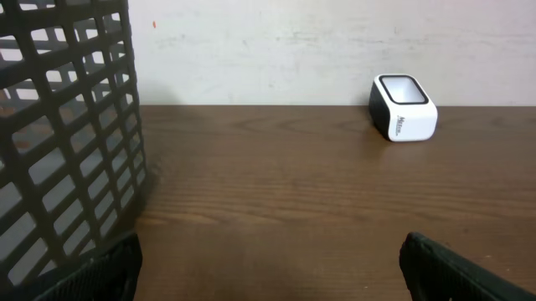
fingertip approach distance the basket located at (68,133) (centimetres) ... 10
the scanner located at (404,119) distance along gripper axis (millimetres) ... 356
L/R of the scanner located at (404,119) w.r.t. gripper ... right
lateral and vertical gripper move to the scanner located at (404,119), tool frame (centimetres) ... 22 to the right and 8 down
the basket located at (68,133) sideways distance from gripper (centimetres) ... 14 to the left
